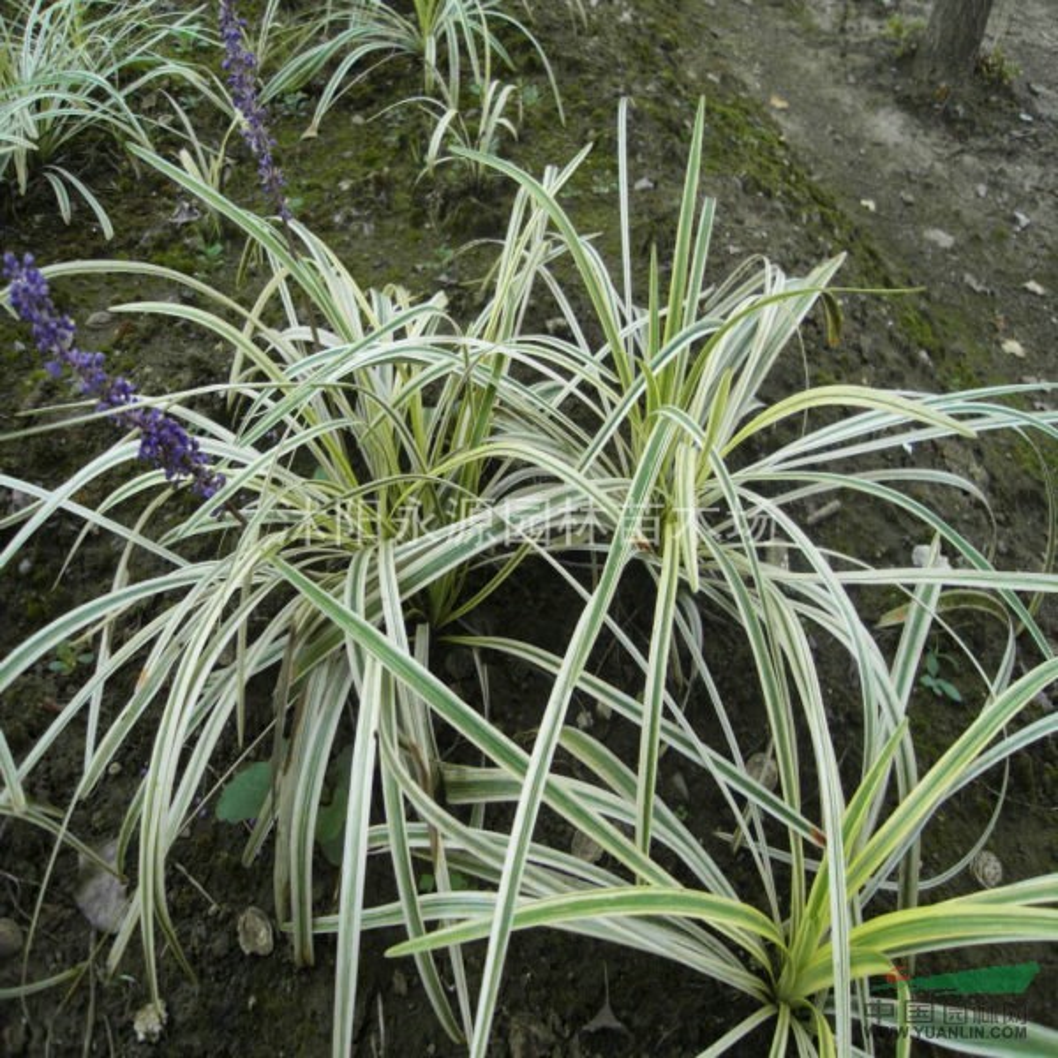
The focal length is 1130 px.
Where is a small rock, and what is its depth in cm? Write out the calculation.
Location: (101, 891)
Edges: (99, 849), (106, 931)
Size in the image = √((106 − 99)² + (931 − 849)²) = 82 px
Actual size ≈ 4.5 cm
Depth = focal length × actual size / size in the image = 1130 × 4.5 / 82 = 62.0 cm
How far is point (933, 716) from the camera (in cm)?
69.9
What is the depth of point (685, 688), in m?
0.672
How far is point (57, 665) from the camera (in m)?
0.686
